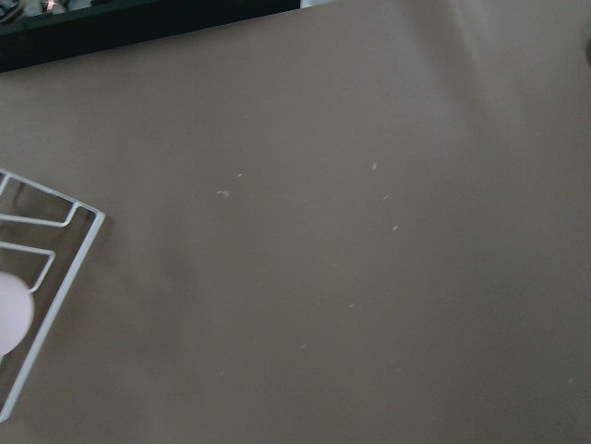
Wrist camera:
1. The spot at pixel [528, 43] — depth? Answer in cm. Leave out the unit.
50.5
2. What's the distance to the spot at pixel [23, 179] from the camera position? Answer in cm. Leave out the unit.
43.1
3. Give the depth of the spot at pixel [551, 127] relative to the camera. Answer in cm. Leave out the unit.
48.6
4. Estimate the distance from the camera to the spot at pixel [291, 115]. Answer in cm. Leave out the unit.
47.6
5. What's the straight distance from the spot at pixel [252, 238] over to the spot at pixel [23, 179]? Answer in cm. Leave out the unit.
23.7
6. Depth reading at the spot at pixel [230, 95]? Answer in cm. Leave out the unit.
47.8
